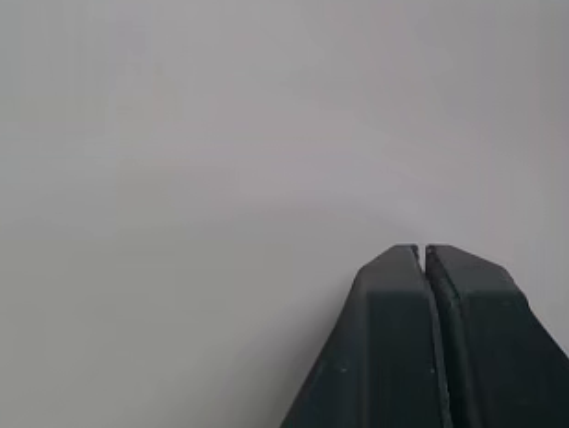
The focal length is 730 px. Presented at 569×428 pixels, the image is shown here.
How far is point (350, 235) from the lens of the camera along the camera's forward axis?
0.104 metres

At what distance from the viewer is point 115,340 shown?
0.313 feet

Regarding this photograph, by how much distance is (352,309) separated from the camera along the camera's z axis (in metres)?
0.074

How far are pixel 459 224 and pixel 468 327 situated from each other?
39 millimetres

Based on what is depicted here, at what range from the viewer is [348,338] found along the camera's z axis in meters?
0.070

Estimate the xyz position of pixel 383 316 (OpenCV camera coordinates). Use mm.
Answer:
(10, 10, 71)

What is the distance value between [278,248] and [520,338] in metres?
0.043

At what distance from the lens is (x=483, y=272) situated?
77 mm

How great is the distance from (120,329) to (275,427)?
24 mm

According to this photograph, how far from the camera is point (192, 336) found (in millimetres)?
96

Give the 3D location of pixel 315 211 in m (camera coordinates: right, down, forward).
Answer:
(0.005, 0.000, 0.105)

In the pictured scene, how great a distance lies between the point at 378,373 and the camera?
6.5cm

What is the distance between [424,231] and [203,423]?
0.041 metres

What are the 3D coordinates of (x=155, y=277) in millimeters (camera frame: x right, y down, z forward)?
(-17, 9, 99)

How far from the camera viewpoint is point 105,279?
9.9 centimetres

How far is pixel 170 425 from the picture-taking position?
91mm
